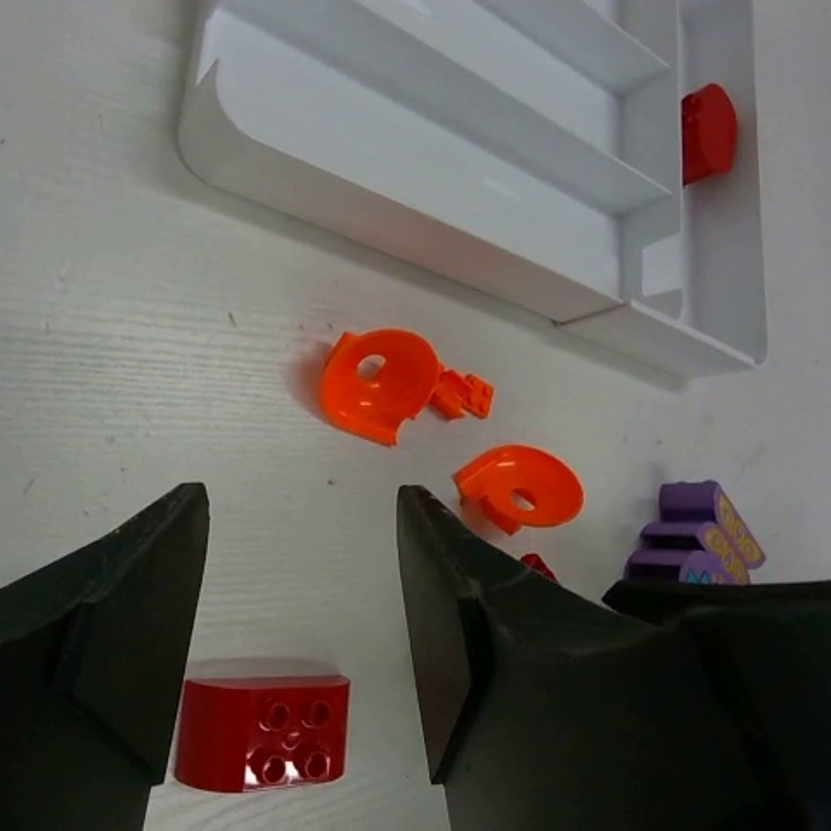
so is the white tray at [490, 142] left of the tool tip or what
no
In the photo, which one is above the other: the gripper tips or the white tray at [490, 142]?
the white tray at [490, 142]
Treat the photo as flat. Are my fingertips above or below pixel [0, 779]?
above
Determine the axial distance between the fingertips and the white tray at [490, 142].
0.23 metres
